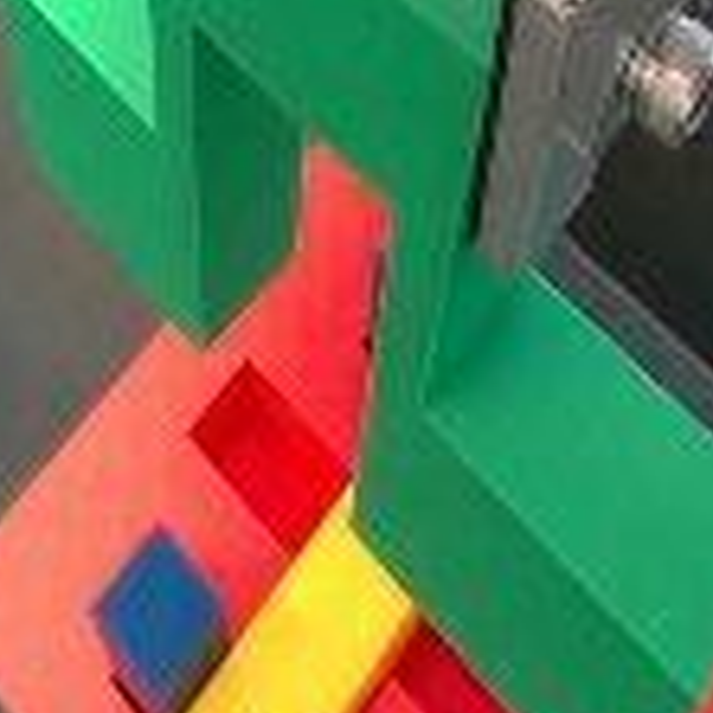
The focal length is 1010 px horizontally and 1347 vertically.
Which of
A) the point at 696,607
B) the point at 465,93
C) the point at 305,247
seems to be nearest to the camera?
the point at 465,93

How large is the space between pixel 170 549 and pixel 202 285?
134 millimetres

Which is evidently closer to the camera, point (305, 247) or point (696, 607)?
point (696, 607)

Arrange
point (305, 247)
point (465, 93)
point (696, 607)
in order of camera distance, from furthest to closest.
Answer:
point (305, 247), point (696, 607), point (465, 93)

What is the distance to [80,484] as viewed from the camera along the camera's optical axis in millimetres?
377

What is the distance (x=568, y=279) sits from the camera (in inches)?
19.00

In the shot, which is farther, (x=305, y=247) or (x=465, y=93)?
(x=305, y=247)

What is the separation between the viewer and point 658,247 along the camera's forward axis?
46.1cm

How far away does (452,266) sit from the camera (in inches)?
5.39

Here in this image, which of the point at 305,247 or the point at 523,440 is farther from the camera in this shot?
the point at 305,247

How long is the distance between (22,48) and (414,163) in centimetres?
11.0

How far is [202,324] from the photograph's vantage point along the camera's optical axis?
7.99 inches

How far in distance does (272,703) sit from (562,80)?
0.814ft

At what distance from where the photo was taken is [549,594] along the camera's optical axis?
0.16m

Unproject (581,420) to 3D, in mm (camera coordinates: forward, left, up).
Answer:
(162, -35, -7)

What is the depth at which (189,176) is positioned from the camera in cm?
17.8

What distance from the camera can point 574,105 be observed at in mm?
109

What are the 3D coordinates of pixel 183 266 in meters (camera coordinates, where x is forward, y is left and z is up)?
(0.196, 0.034, 0.013)

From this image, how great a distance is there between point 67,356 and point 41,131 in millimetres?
250

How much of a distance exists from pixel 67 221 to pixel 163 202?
1.013 ft

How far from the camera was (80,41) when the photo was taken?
0.19 m

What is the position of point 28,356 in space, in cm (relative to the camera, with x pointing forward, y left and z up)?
(45.3, 15.1, 0.0)

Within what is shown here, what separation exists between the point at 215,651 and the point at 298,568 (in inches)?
1.40
